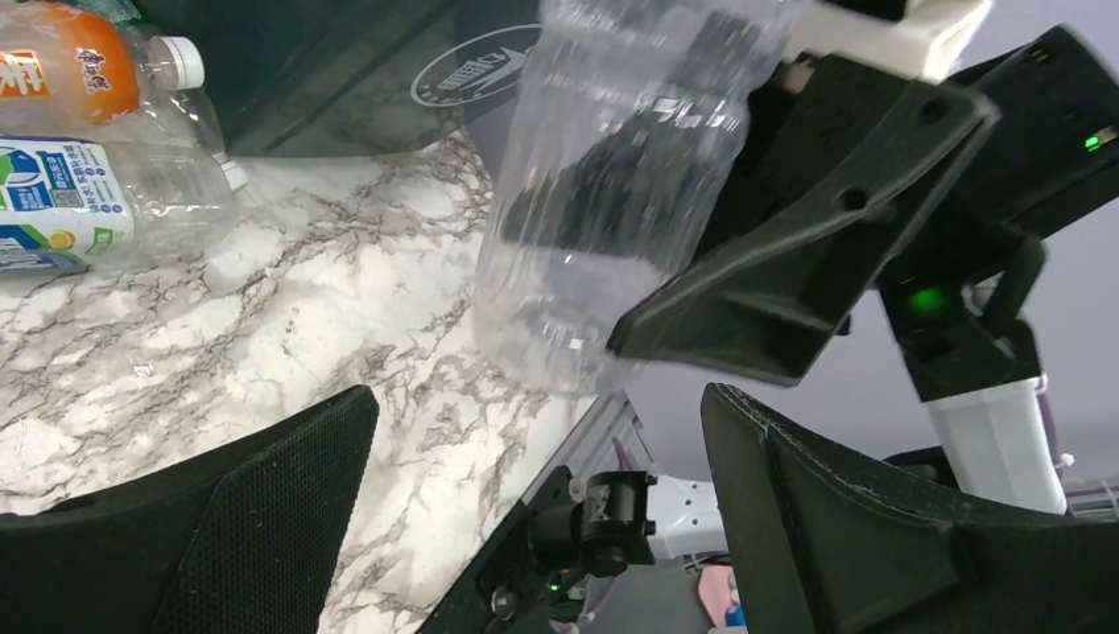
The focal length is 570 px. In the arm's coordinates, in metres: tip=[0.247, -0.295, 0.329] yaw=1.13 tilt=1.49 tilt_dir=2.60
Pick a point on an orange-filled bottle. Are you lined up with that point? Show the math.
Orange-filled bottle: pixel (79, 71)
Spot straight below the gripper: (87, 551)
Gap right in the image ≈ -0.115 m
Gap up in the image ≈ 0.213 m
Image right, in the arm's axes = (cos(yaw), sin(yaw)) = (cos(1.13), sin(1.13)) = (0.427, 0.904)
Image up, in the arm's axes = (-sin(yaw), cos(yaw)) = (-0.904, 0.427)
Move = gap right × image right + gap up × image up = -0.115 × (0.427, 0.904) + 0.213 × (-0.904, 0.427) = (-0.242, -0.013) m
Goal = tip + move = (0.247, -0.295) + (-0.242, -0.013) = (0.005, -0.308) m
Distance to move = √((-0.242)² + (-0.013)²) = 0.242 m
Lined up (within 0.02 m)? 0.242 ≥ 0.02, so no
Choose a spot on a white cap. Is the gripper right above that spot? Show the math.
White cap: pixel (180, 46)
Spot straight below the gripper: (87, 551)
Gap right in the image ≈ -0.086 m, ignoring height (the point only appears right of the landing spot because of the viewpoint)
Gap up in the image ≈ 0.272 m
Image right, in the arm's axes = (cos(yaw), sin(yaw)) = (cos(1.13), sin(1.13)) = (0.427, 0.904)
Image up, in the arm's axes = (-sin(yaw), cos(yaw)) = (-0.904, 0.427)
Move = gap right × image right + gap up × image up = -0.086 × (0.427, 0.904) + 0.272 × (-0.904, 0.427) = (-0.283, 0.038) m
Goal = tip + move = (0.247, -0.295) + (-0.283, 0.038) = (-0.036, -0.257) m
Distance to move = √((-0.283)² + 0.038²) = 0.286 m
Lined up (within 0.02 m)? 0.286 ≥ 0.02, so no
